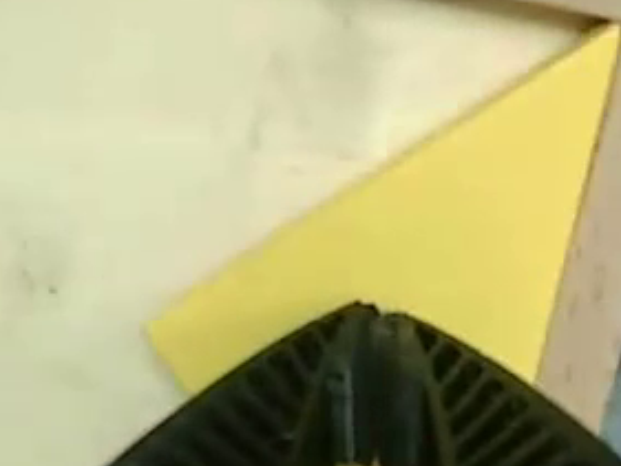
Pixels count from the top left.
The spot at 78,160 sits 4.7 inches from the camera.
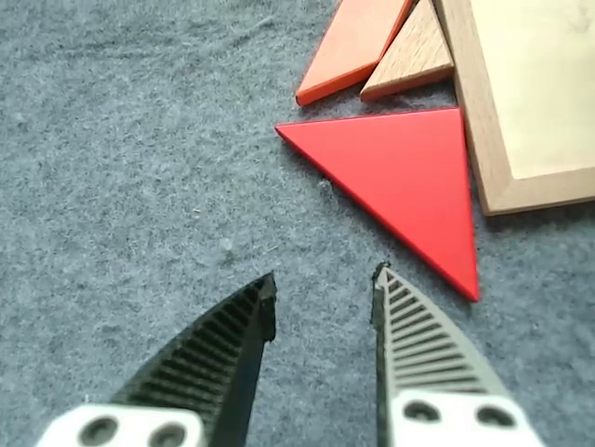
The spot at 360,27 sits 6.4 inches from the camera.
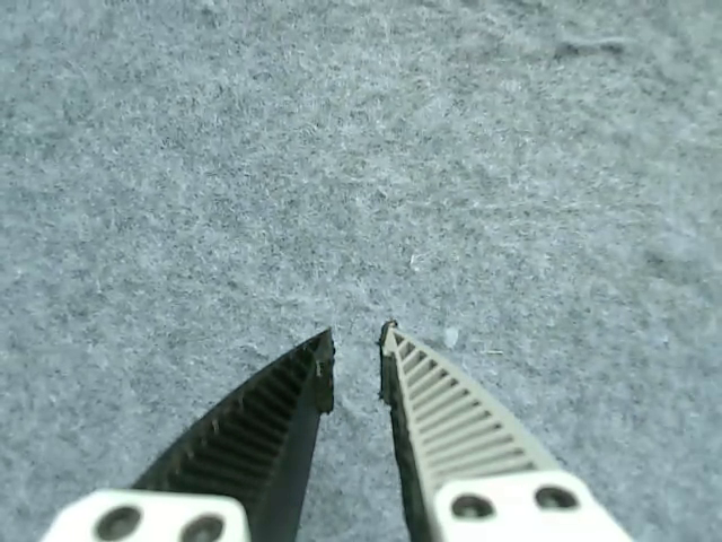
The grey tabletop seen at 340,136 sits 6.3 inches from the camera.
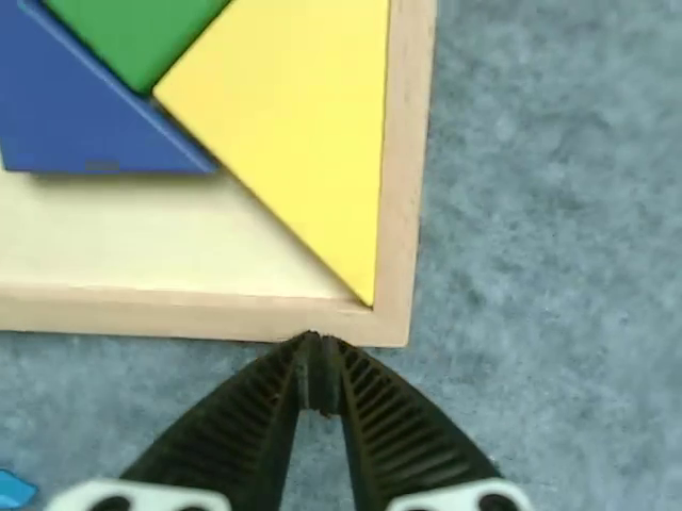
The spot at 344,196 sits 4.3 inches from the camera.
